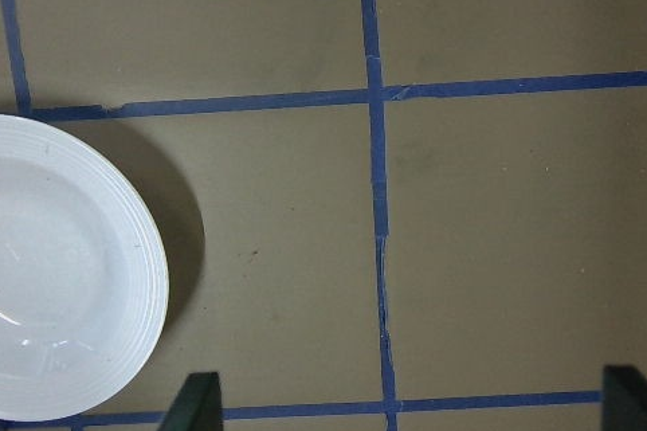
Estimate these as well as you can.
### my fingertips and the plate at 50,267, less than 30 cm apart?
Nope

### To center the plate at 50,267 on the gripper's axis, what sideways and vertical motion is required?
Left: 24.1 cm / down: 5.6 cm

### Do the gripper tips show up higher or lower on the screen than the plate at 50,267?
Lower

